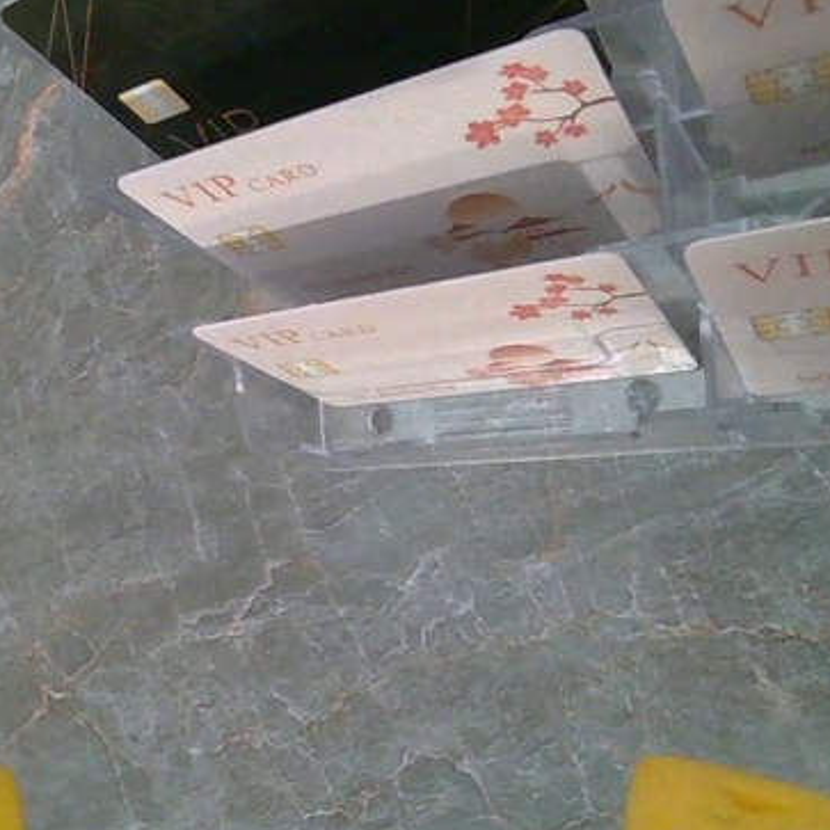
If the thin pale credit card @ (501, 161) had been mistakenly moved to exactly where the black card @ (206, 30) is, which way would it need to go back in the image, left or right? right
If the thin pale credit card @ (501, 161)'s image x-coordinate (increasing rightward) were mistakenly reported using the black card @ (206, 30)'s, would the value be too large or too small? too small
